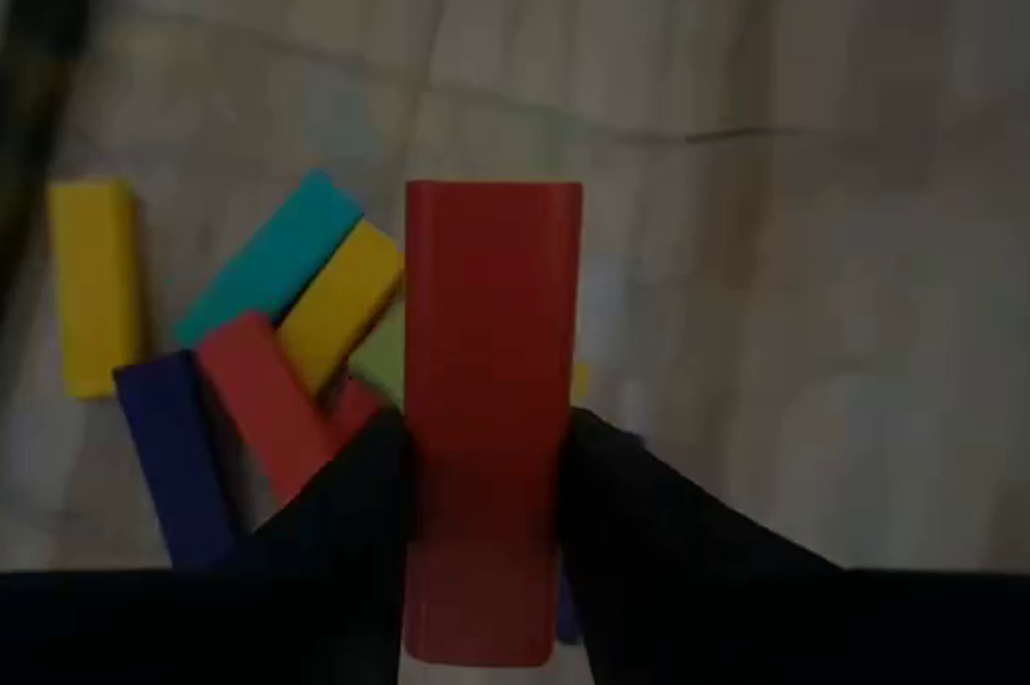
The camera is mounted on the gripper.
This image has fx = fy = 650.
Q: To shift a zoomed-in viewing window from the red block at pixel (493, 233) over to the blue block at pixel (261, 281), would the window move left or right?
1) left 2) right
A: 1) left
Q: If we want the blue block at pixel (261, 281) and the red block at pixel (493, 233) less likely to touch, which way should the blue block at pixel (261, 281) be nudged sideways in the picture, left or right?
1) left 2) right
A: 1) left
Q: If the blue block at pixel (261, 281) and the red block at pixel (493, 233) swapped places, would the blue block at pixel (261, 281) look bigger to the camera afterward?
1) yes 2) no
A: 1) yes
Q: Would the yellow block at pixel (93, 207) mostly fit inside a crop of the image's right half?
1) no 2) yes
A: 1) no
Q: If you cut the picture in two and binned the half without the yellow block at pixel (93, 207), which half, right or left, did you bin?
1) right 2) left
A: 1) right
